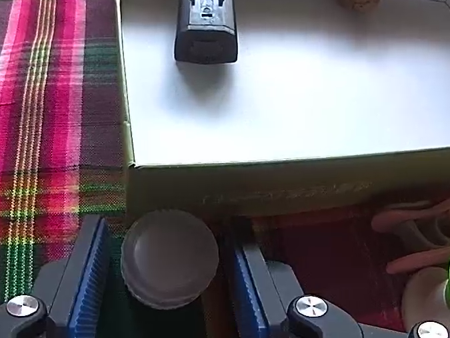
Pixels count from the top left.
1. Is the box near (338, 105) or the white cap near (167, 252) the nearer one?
The white cap.
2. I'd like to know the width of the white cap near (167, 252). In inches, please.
1.0 inches.
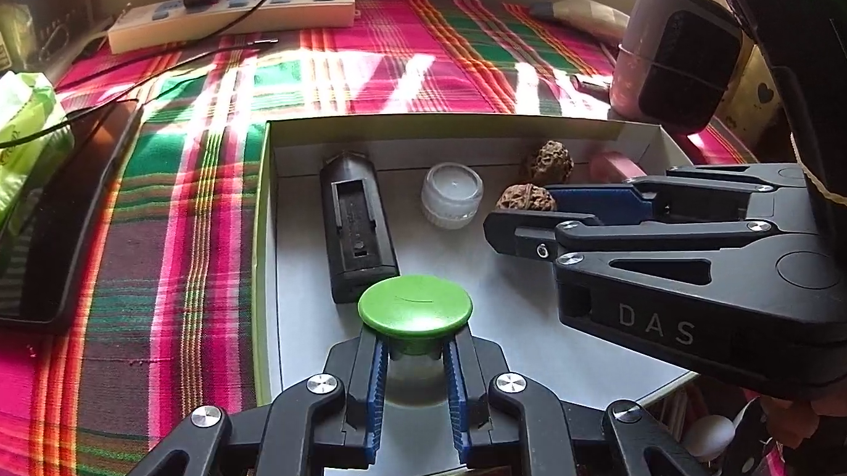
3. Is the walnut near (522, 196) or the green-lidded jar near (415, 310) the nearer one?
The green-lidded jar.
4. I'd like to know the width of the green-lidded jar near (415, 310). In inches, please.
1.2 inches.
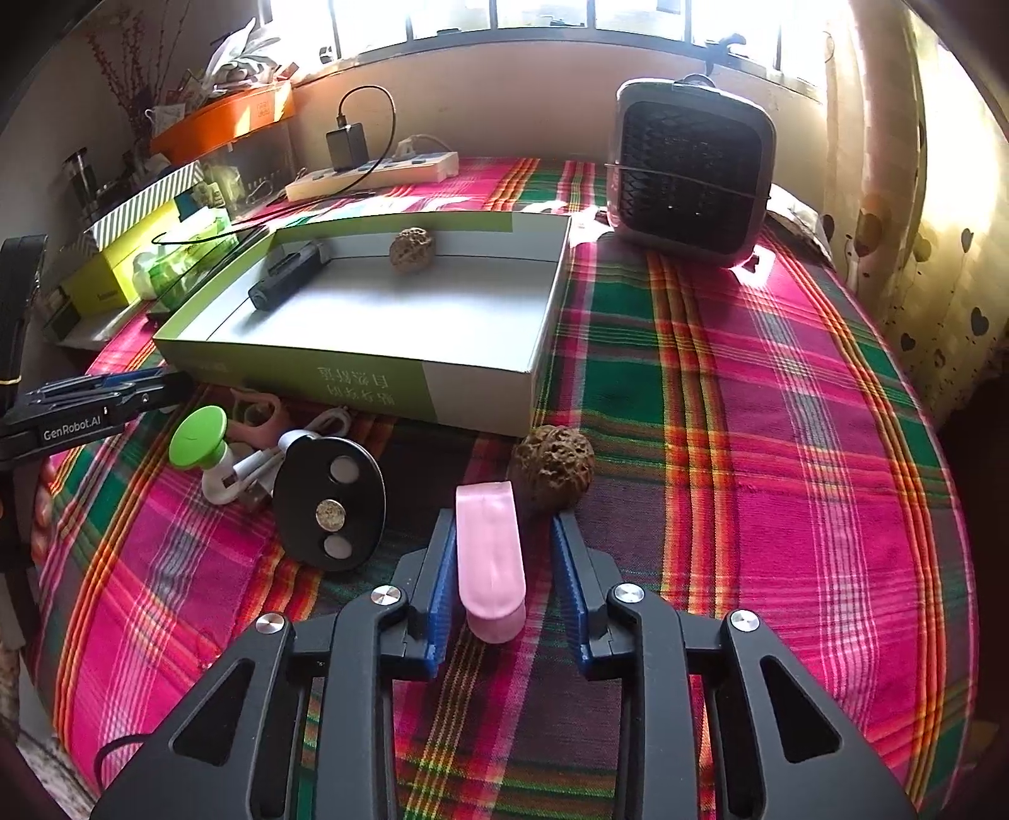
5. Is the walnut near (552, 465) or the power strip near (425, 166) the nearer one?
The walnut.
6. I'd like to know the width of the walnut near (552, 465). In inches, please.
1.1 inches.
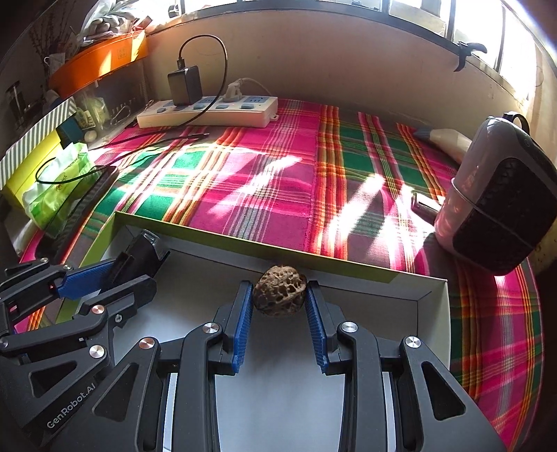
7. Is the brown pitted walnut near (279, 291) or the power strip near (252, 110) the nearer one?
The brown pitted walnut.
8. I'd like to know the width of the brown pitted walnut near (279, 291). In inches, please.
1.0 inches.
